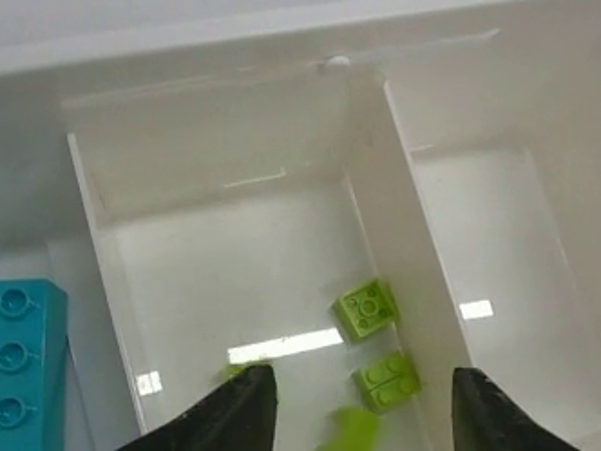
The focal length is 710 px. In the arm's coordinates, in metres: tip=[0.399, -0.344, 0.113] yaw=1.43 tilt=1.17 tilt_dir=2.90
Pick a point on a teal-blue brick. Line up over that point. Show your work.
Teal-blue brick: at (0, 339)
Spot straight below the gripper: (319, 427)
Gap right in the picture ≈ -0.097 m
Gap up in the picture ≈ 0.022 m
Picture right, in the arm's axes = (cos(yaw), sin(yaw)) = (cos(1.43), sin(1.43)) = (0.140, 0.990)
Picture up, in the arm's axes = (-sin(yaw), cos(yaw)) = (-0.990, 0.140)
Move = gap right × picture right + gap up × picture up = -0.097 × (0.140, 0.990) + 0.022 × (-0.990, 0.140) = (-0.035, -0.093) m
Target = tip + move = (0.399, -0.344) + (-0.035, -0.093) = (0.364, -0.437) m
Length of the move = √((-0.035)² + (-0.093)²) = 0.099 m
Lined up to begin with (within 0.02 m)? 0.099 ≥ 0.02, so no
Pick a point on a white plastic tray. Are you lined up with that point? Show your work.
White plastic tray: at (515, 149)
Spot straight below the gripper: (319, 427)
Gap right in the picture ≈ 0.075 m
Gap up in the picture ≈ 0.112 m
Picture right, in the arm's axes = (cos(yaw), sin(yaw)) = (cos(1.43), sin(1.43)) = (0.140, 0.990)
Picture up, in the arm's axes = (-sin(yaw), cos(yaw)) = (-0.990, 0.140)
Move = gap right × picture right + gap up × picture up = 0.075 × (0.140, 0.990) + 0.112 × (-0.990, 0.140) = (-0.100, 0.090) m
Target = tip + move = (0.399, -0.344) + (-0.100, 0.090) = (0.299, -0.254) m
Length of the move = √((-0.100)² + 0.090²) = 0.135 m
Lined up (within 0.02 m)? 0.135 ≥ 0.02, so no
